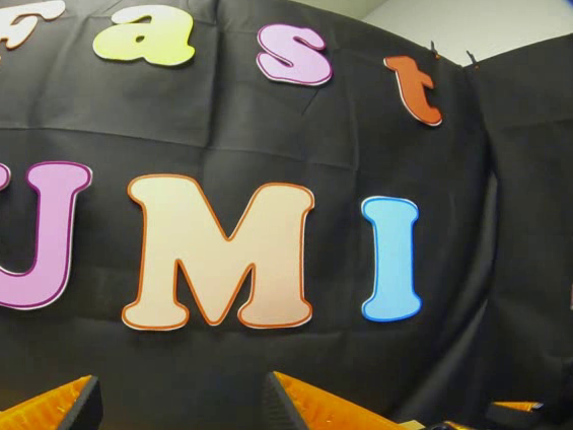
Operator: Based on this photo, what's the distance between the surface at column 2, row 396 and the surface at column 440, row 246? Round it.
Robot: 101 centimetres
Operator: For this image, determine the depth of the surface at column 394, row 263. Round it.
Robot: Close to 65 centimetres.
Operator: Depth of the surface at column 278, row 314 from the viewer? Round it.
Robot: 54 centimetres from the camera.
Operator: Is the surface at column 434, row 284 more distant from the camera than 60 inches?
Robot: no
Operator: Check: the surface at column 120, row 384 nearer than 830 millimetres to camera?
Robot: yes
